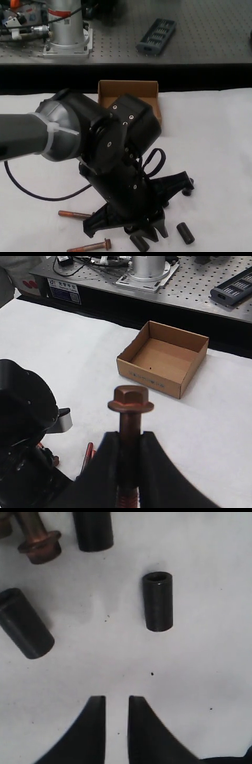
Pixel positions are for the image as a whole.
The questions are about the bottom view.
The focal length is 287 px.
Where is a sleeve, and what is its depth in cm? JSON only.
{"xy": [92, 529], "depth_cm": 13.2}
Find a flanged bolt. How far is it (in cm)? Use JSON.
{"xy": [39, 544], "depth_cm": 12.4}
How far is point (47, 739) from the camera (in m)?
0.198
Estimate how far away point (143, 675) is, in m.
0.211
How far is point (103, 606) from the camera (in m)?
0.170
